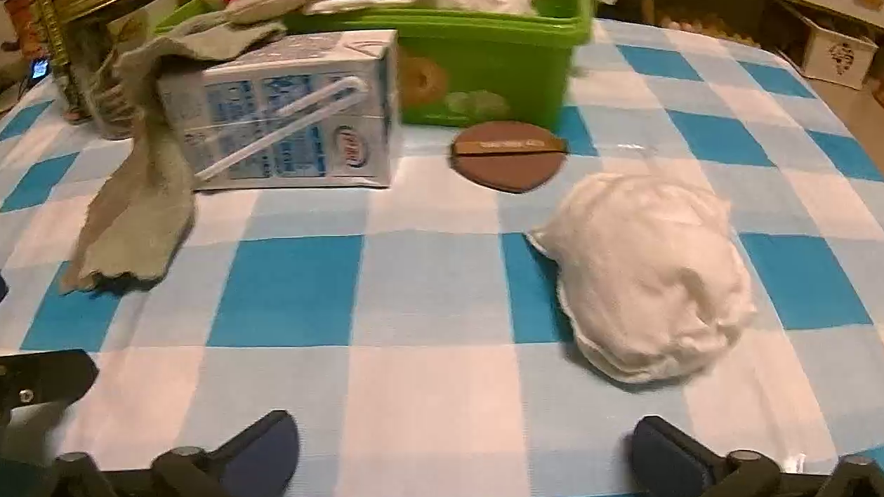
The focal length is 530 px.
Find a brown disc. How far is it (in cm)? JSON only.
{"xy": [507, 156], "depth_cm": 23.5}
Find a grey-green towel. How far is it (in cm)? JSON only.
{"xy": [138, 205], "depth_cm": 20.3}
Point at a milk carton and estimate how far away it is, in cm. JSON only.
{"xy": [293, 128], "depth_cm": 20.7}
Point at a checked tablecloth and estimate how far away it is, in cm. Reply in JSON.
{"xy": [293, 289], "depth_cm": 18.9}
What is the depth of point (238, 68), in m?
0.19
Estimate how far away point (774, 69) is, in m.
0.36
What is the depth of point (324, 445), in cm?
14.7
